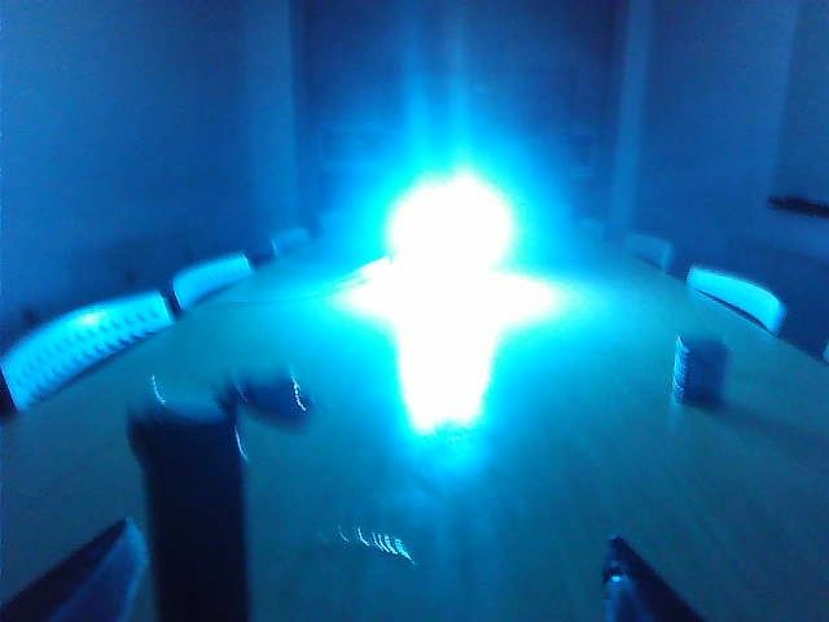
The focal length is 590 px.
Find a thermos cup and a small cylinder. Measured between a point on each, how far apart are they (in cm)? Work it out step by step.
Thermos cup: pixel (196, 512), depth ≈ 38.7 cm
Small cylinder: pixel (700, 369), depth ≈ 88.3 cm
Gap in the image plane ≈ 56.4 cm
Depth gap = 88.3 − 38.7 = 49.6 cm
Total distance = √(gap in the image plane² + depth gap²) = √(56.4² + 49.6²) = 75.1 cm
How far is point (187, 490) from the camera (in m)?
0.382
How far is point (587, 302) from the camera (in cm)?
145.8
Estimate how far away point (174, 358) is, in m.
1.139
